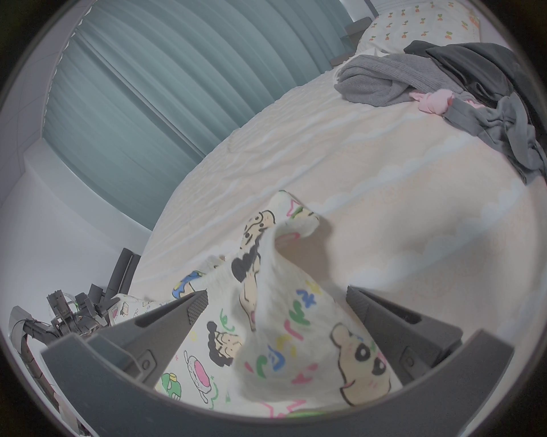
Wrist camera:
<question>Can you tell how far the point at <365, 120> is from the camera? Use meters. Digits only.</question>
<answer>0.169</answer>
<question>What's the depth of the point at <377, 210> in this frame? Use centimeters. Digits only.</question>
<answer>10.1</answer>
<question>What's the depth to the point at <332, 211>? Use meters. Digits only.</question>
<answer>0.125</answer>
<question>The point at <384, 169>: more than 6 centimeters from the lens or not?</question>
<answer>yes</answer>
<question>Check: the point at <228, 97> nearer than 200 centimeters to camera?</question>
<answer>yes</answer>
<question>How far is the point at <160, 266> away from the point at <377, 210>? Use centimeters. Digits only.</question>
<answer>50.3</answer>
